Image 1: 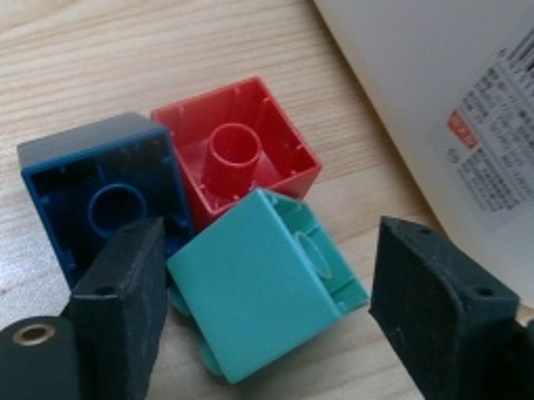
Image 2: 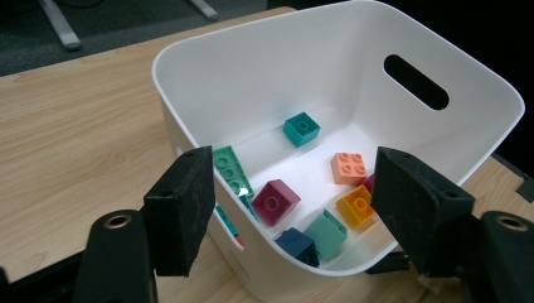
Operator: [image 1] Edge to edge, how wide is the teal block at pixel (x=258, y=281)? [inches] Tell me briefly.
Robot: Just about 1.3 in.
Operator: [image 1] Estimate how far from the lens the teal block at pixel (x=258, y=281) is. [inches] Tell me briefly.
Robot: Roughly 3.6 in.
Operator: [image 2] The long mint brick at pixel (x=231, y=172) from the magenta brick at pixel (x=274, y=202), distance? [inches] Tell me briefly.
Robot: That's roughly 2.1 in.
